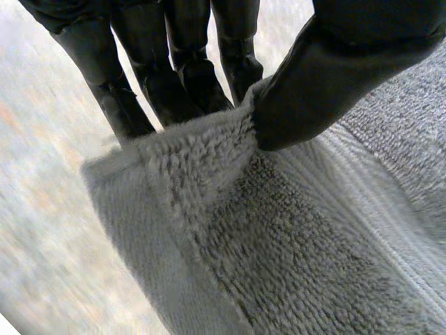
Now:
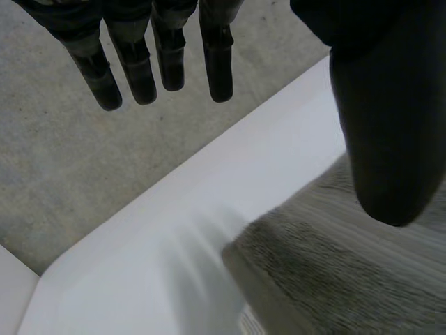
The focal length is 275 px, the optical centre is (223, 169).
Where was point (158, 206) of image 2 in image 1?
out of view
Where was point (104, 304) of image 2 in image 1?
out of view
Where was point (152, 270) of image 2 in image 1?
out of view
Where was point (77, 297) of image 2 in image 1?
out of view
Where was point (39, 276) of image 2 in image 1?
out of view
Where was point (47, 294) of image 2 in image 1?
out of view
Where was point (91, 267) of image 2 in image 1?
out of view
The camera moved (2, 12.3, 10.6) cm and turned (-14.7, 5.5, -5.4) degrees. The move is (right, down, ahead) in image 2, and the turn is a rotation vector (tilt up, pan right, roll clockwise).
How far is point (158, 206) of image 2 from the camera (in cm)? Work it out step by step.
In image 1: out of view, so can't triangulate
Depth by eye ~ 45.5 cm
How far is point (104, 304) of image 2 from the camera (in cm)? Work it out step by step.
In image 1: out of view, so can't triangulate
Depth by eye ~ 31.7 cm
